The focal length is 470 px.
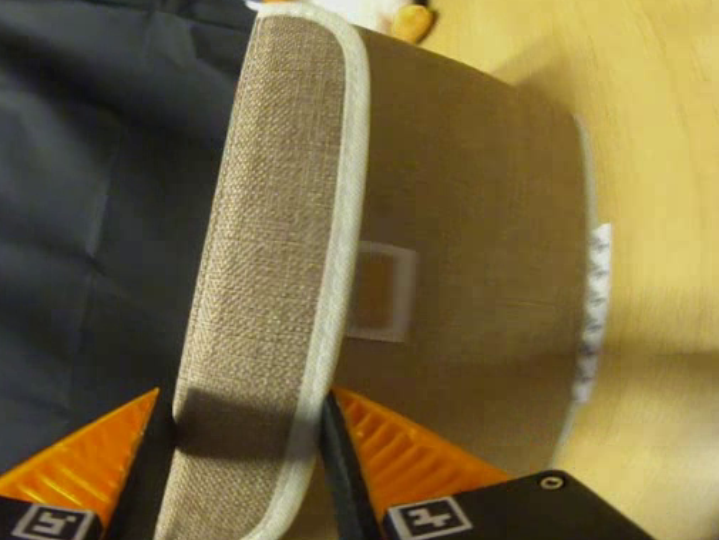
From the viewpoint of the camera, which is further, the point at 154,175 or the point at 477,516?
the point at 154,175

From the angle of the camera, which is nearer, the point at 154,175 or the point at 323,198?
the point at 323,198

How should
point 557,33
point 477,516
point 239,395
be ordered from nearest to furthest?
point 477,516 < point 239,395 < point 557,33

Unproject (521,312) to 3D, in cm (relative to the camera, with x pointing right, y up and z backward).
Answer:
(7.9, -2.5, -21.6)

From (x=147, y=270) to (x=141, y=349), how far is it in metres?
0.194

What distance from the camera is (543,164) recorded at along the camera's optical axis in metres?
0.235

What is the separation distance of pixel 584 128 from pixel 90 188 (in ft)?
3.049

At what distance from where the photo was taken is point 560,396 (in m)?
0.235

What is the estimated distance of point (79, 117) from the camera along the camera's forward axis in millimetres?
839

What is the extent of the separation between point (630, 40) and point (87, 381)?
1.041m

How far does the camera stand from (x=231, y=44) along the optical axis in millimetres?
883

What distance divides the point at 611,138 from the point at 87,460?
30.6 centimetres

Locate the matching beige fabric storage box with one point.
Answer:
(477,240)

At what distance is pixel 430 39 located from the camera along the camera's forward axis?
1.532ft

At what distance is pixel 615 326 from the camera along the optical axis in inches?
9.28

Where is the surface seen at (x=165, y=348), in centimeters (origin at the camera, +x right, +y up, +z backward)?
(-38.9, -19.7, -89.9)

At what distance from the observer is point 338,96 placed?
14.1 centimetres

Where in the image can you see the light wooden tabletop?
(689,100)

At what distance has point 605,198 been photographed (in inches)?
10.07
